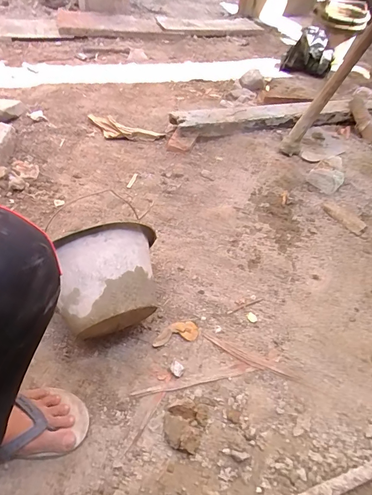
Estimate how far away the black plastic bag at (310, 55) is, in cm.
150.9
